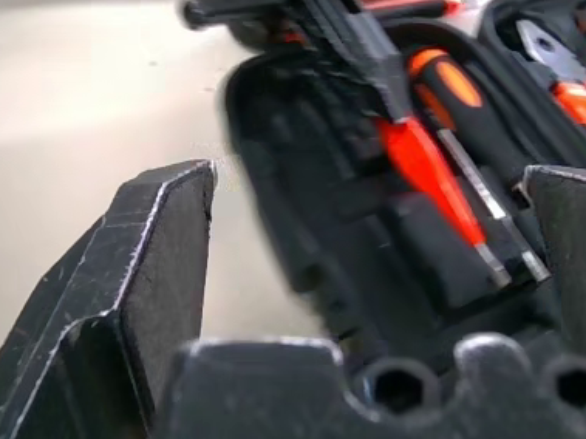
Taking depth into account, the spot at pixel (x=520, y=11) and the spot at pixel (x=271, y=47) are 14.3 cm apart.
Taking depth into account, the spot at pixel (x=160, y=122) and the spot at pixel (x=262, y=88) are 5.0 cm apart.
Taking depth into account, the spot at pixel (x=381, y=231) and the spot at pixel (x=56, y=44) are 18.5 cm apart.
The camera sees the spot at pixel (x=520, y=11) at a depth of 31.7 cm.
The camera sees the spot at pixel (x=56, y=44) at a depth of 30.0 cm.
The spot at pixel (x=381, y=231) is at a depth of 25.2 cm.
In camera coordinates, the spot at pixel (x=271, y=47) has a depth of 28.0 cm.
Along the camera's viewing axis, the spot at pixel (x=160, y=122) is 28.1 cm out.
